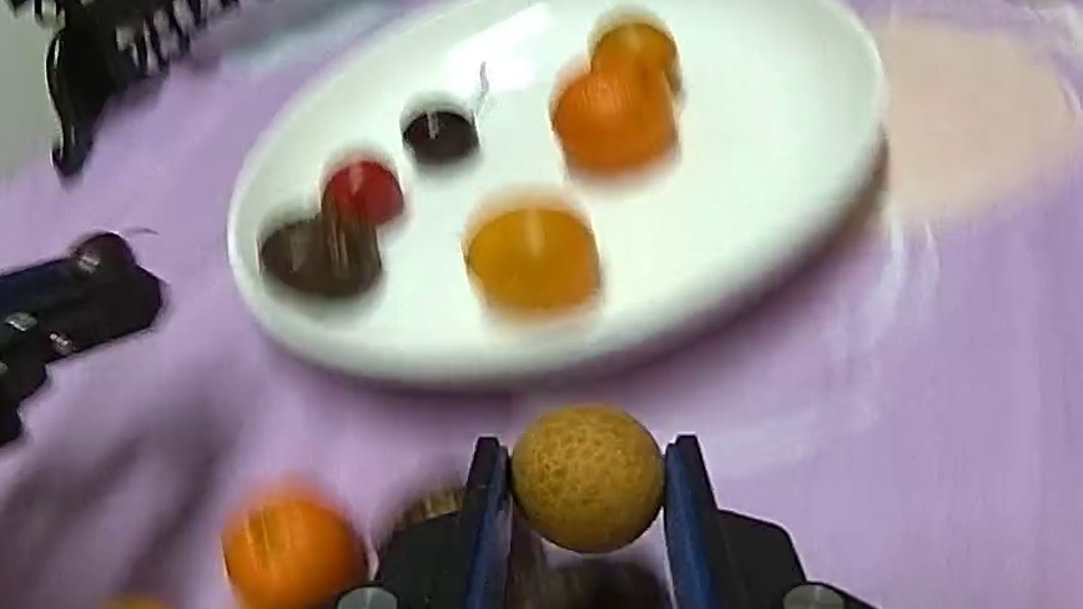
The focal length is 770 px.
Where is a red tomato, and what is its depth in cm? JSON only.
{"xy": [363, 187], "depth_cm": 27.9}
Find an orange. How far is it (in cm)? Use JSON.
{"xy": [293, 547], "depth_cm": 17.4}
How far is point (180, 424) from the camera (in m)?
0.249
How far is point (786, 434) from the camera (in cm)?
19.5
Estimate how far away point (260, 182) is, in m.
0.299
